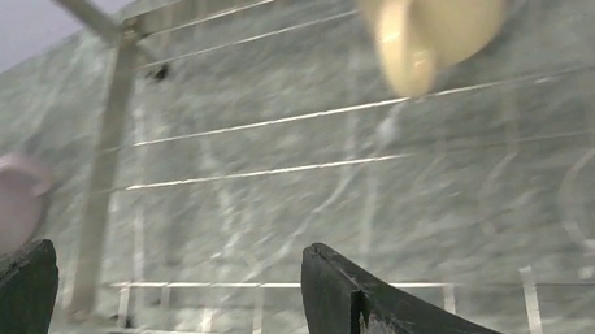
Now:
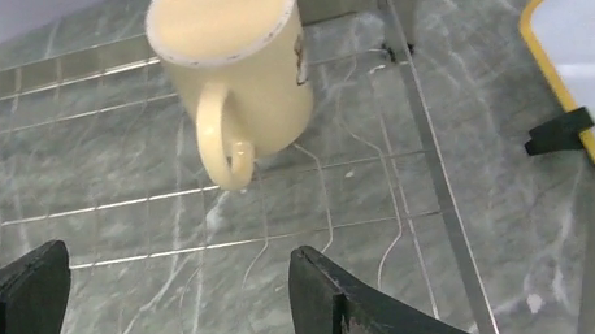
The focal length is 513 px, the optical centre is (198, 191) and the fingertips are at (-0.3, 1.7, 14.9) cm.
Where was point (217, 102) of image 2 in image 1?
[401, 7]
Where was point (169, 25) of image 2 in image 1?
out of view
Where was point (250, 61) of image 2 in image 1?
out of view
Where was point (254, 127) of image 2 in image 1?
[439, 31]
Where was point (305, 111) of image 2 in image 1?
[496, 15]
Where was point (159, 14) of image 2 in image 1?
out of view
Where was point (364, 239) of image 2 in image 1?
[554, 147]
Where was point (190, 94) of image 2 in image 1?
[371, 2]
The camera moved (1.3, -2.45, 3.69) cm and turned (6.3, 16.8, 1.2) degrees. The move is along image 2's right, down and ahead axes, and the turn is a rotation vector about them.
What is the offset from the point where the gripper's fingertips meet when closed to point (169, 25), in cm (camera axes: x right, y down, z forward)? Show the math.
Match in image 1: out of view, so can't triangulate
Depth by eye ≈ 27.2 cm
Right of the camera = (x - centre x) · depth / focal length = (169 - 198) · 27.2 / 513 = -1.5 cm
Down from the camera = (y - centre y) · depth / focal length = (25 - 191) · 27.2 / 513 = -8.8 cm
From the fingertips = (right, down, depth) - fingertips = (-1.5, -8.8, 27.2) - (-0.3, 1.7, 14.9) = (-1.2, -10.5, 12.3) cm
Between the fingers? no
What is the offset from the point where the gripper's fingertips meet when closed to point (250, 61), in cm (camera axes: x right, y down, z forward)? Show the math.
Match in image 1: out of view, so can't triangulate
Depth by eye ≈ 25.1 cm
Right of the camera = (x - centre x) · depth / focal length = (250 - 198) · 25.1 / 513 = 2.5 cm
Down from the camera = (y - centre y) · depth / focal length = (61 - 191) · 25.1 / 513 = -6.4 cm
From the fingertips = (right, down, depth) - fingertips = (2.5, -6.4, 25.1) - (-0.3, 1.7, 14.9) = (2.8, -8.1, 10.2) cm
Between the fingers? no
